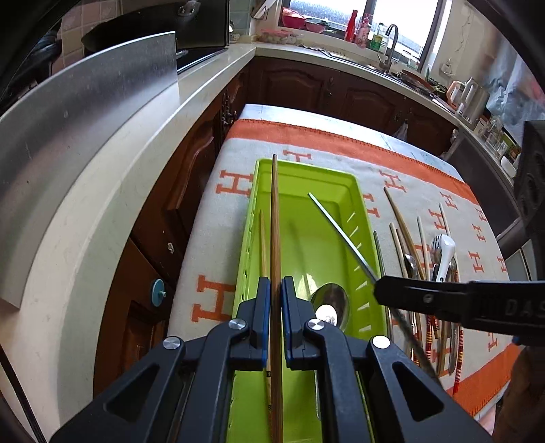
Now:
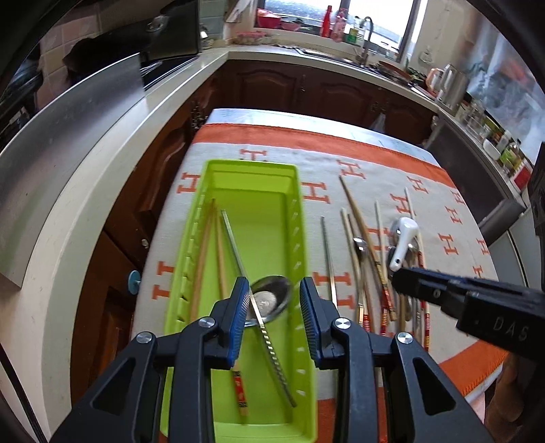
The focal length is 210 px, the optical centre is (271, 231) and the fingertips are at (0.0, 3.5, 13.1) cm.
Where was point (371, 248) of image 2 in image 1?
[419, 265]
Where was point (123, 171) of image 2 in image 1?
[157, 162]
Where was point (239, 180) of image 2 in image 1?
[290, 184]
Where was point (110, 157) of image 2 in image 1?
[142, 144]
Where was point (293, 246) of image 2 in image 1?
[356, 263]
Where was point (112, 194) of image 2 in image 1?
[144, 189]
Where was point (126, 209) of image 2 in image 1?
[155, 207]
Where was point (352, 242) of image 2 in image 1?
[402, 259]
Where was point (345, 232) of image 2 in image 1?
[395, 248]
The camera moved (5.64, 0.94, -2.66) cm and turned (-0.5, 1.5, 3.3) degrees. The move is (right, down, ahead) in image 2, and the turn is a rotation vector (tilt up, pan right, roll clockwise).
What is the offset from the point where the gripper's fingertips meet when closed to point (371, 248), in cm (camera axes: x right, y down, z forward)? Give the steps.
Same point in image 1: (419, 265)
Lens distortion: too large to triangulate
Estimated depth ~ 25.2 cm
Right of the camera ~ 13.1 cm
Down from the camera ~ 2.2 cm
Offset = (right, down, depth) - fingertips = (13.1, 2.2, 25.2) - (0.0, 3.5, 13.1) = (13.1, -1.3, 12.1) cm
Between the fingers? no
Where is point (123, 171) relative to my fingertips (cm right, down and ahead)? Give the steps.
Same point in image 1: (157, 162)
Lens distortion: too large to triangulate
Estimated depth ~ 18.9 cm
Right of the camera ~ -16.9 cm
Down from the camera ~ -6.9 cm
Offset = (right, down, depth) - fingertips = (-16.9, -6.9, 18.9) - (0.0, 3.5, 13.1) = (-16.9, -10.4, 5.8) cm
Between the fingers? no
